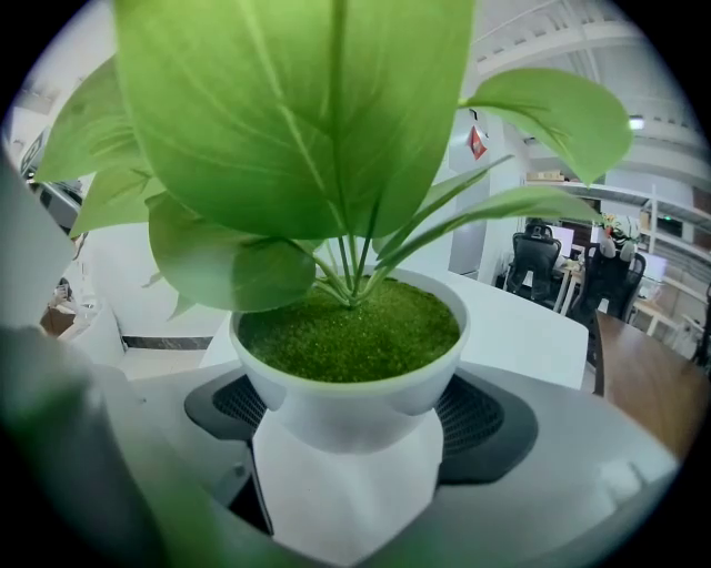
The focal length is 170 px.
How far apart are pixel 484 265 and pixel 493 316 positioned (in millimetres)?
1706

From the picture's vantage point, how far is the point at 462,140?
0.552 metres

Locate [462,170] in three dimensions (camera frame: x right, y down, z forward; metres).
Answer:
(0.497, -0.507, 0.602)

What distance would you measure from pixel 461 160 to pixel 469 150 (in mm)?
109

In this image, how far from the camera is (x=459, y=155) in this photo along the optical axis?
568 millimetres

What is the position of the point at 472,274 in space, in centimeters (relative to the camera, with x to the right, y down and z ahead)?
(73.1, -4.8, 90.4)

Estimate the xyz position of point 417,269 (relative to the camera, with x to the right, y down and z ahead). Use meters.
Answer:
(0.124, -0.026, 0.313)

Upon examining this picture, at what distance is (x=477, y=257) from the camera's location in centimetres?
87.6

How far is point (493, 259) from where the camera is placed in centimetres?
161.3

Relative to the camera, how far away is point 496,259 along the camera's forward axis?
1.664 m

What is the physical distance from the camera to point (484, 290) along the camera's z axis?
0.326 meters

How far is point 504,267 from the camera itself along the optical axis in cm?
184.2

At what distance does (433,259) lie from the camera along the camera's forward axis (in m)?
0.323

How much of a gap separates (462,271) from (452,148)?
610 mm

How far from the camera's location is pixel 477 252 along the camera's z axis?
0.858m
